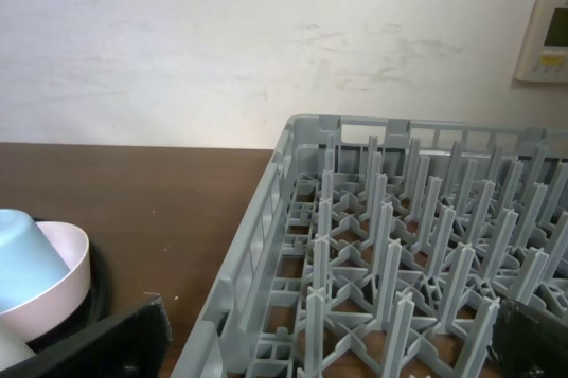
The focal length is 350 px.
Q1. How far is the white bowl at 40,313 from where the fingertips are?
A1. Approx. 28.6 cm

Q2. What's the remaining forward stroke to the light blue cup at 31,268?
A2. Approx. 13.9 cm

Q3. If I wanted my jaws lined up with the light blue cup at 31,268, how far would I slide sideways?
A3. Left: 23.1 cm

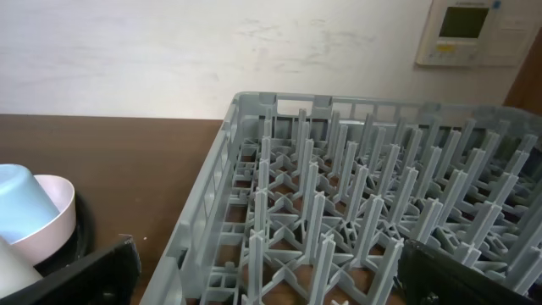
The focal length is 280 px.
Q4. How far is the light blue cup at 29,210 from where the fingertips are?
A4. Approx. 28.4 cm

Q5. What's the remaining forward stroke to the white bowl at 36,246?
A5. Approx. 12.6 cm

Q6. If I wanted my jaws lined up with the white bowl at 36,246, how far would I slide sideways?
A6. Left: 22.3 cm

